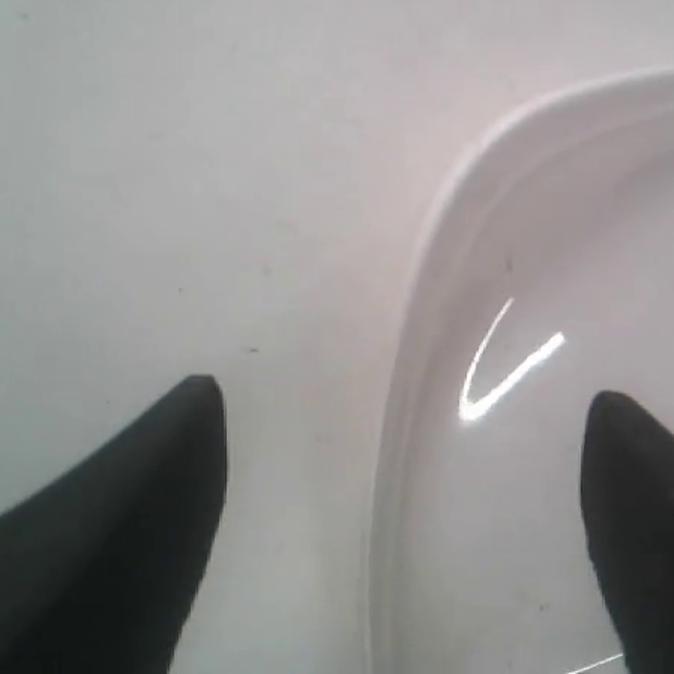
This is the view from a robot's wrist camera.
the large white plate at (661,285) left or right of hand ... right
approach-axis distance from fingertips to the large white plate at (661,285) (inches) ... 4.1
